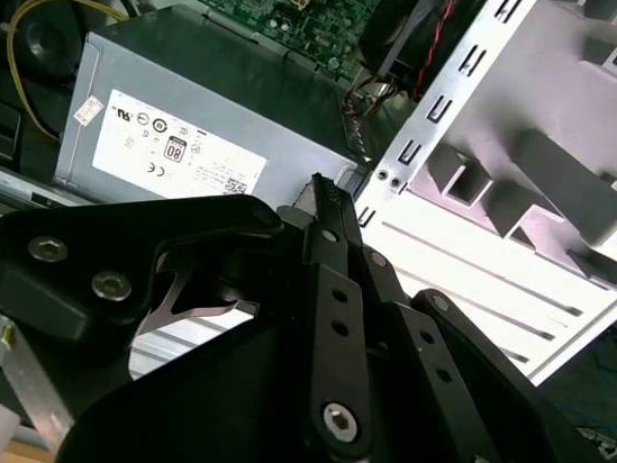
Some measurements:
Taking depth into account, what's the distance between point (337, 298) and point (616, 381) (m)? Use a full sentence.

Taking depth into account, point (337, 298) and point (616, 381) are 2.060 metres apart.

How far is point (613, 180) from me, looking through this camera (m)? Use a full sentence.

In this image, the depth of point (613, 180) is roughly 0.378 metres.

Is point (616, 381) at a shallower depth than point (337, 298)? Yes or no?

No.

